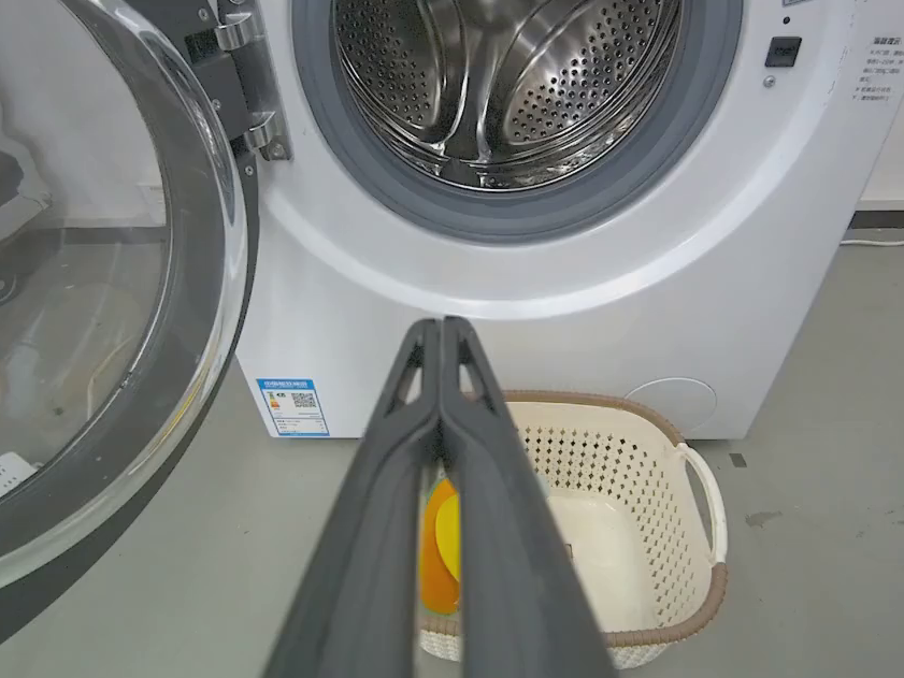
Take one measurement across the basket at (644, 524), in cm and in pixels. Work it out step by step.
True span ≈ 23.3 cm
Endpoints: (591, 395), (691, 635)
Span in the image = √((691 - 591)² + (635 - 395)²) = 260 px
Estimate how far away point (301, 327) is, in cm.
55.7
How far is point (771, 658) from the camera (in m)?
0.487
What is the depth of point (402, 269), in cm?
52.6
